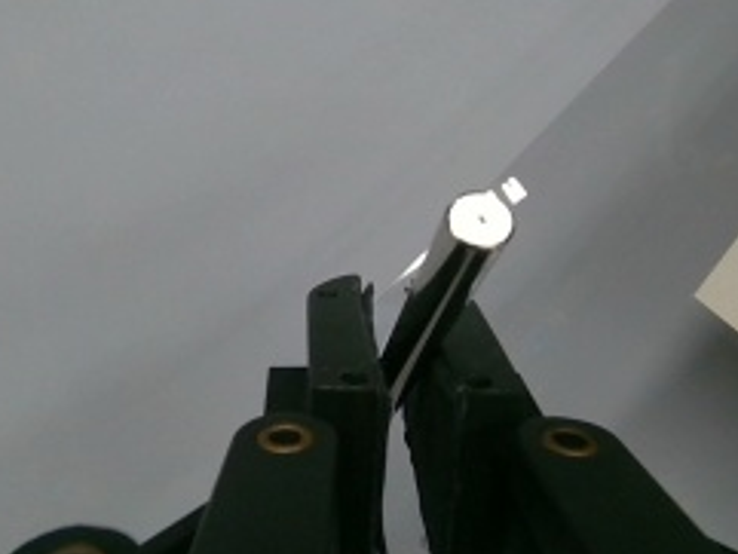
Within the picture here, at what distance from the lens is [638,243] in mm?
215

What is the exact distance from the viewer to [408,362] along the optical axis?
0.301 ft

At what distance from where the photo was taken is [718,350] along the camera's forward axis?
195 millimetres

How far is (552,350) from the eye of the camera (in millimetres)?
193

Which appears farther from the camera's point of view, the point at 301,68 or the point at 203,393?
the point at 301,68

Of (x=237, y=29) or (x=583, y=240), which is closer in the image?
(x=583, y=240)

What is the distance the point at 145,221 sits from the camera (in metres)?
0.211

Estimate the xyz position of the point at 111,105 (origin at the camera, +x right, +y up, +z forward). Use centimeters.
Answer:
(-9.5, 6.3, 24.0)

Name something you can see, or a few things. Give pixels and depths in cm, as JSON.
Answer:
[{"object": "shiny metal stud", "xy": [479, 221], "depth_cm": 7.7}]

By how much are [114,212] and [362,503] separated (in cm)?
16.3

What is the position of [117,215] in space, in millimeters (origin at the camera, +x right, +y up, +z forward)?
(-82, 20, 212)

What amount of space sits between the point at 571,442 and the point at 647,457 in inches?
4.57

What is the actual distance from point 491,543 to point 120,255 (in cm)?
15.8

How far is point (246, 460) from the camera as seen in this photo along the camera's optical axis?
0.224ft

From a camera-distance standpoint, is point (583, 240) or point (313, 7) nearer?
point (583, 240)

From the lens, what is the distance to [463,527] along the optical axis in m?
0.080

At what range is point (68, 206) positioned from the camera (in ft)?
0.699
